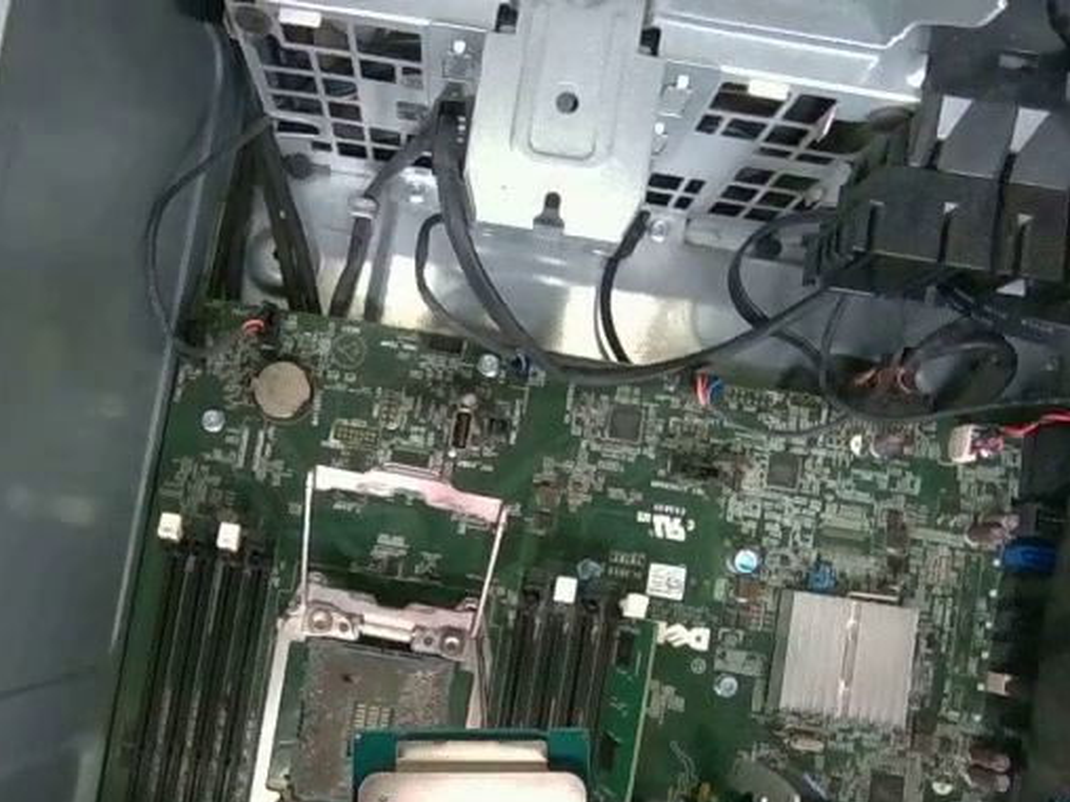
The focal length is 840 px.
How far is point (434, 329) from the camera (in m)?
0.31
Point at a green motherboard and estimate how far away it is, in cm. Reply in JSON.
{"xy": [710, 594], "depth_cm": 29.5}
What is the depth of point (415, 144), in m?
0.29
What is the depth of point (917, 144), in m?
0.23
